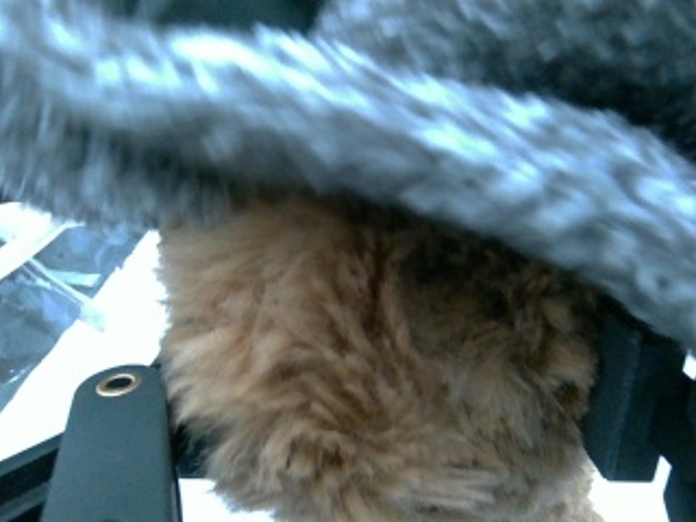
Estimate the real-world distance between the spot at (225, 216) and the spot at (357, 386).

1.3 in.

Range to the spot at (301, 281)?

2.8 in.

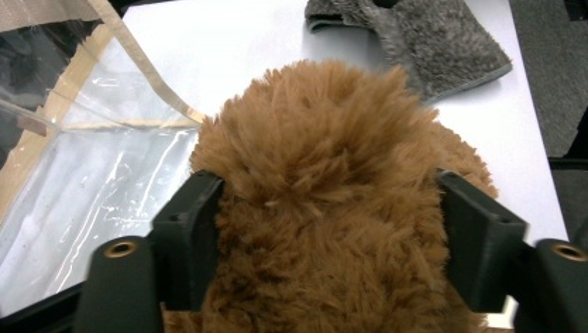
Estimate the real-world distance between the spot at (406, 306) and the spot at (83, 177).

13.9 in.

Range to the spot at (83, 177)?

12.8 in.

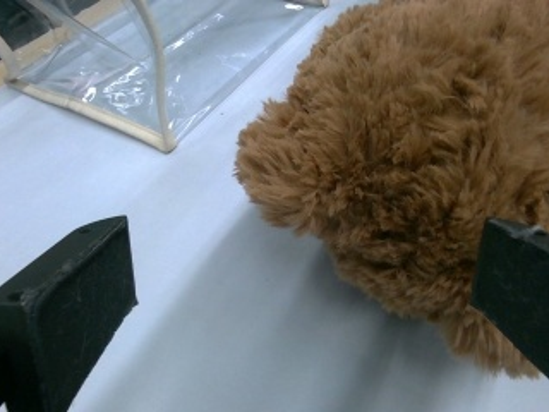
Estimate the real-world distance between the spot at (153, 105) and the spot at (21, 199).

4.8 in.

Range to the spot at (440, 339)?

7.2 in.

